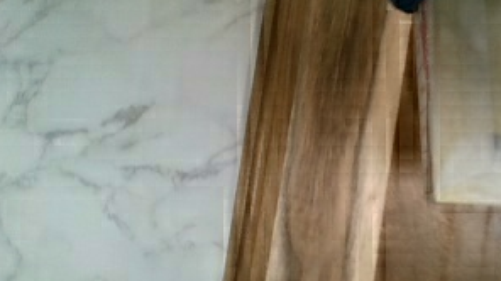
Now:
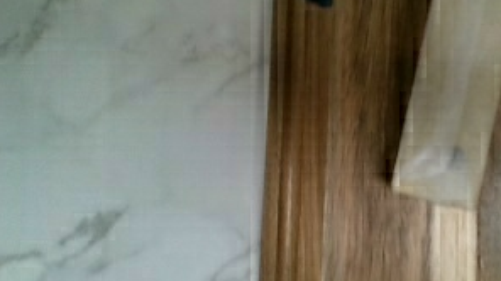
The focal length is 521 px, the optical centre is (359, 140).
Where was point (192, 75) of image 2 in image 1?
[209, 12]
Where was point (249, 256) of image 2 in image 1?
[236, 147]
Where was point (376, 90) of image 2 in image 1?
[337, 35]
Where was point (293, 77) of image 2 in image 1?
[280, 20]
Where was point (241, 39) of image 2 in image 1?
out of view
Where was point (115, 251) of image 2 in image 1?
[141, 134]
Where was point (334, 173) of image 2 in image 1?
[300, 91]
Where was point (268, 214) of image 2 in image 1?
[251, 116]
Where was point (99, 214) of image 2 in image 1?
[131, 106]
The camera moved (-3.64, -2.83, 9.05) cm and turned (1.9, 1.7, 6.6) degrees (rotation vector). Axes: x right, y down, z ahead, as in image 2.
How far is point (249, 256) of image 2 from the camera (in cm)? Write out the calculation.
In image 1: (236, 147)
Lens distortion: small
Corrected for the turn = (236, 147) rotated by (-1.9, -1.7, -6.6) degrees = (222, 179)
Shift in y = 179 - 256 = -77 px
Pixels from centre = 179 - 140 = 39 px
Depth = (focal length * move down - pixels from centre * move ahead) / shift = (521 * (-2.83) - 39 * 9.05) / (-77) = (-1474.43 - 352.95) / (-77) = -1827.38 / (-77) = 23.7 cm
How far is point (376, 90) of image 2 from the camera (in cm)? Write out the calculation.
In image 1: (337, 35)
Lens distortion: small
Corrected for the turn = (337, 35) rotated by (-1.9, -1.7, -6.6) degrees = (311, 57)
Shift in x = 311 - 376 = -65 px
Pixels from centre = 311 - 359 = -48 px
Depth = (focal length * move right - pixels from centre * move ahead) / shift = (521 * (-3.64) - (-48) * 9.05) / (-65) = (-1896.44 - (-434.4)) / (-65) = -1462.04 / (-65) = 22.5 cm
